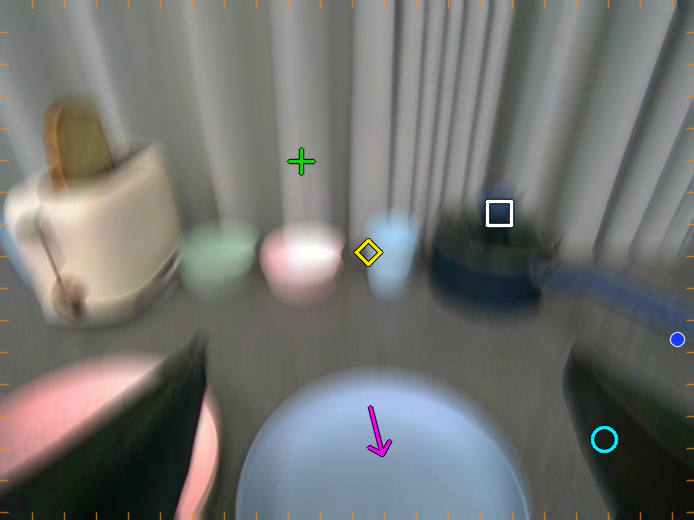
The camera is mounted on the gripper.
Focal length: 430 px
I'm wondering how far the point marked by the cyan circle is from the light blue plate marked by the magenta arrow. Approximately 32.5 centimeters.
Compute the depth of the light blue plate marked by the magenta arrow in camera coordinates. Approximately 38.2 centimeters.
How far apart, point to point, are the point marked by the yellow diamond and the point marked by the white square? Approximately 17.9 centimeters.
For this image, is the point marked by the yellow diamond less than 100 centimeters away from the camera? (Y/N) Y.
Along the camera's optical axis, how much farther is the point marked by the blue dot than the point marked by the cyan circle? Approximately 43.7 centimeters.
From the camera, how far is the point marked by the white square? Approximately 54.3 centimeters.
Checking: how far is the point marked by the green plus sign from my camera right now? Approximately 63.1 centimeters.
